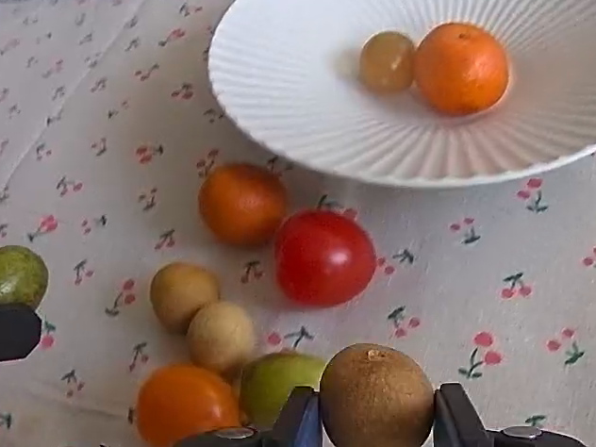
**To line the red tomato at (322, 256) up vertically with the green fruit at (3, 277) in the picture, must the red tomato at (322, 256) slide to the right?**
No.

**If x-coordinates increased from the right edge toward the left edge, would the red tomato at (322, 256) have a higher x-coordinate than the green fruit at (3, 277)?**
No.

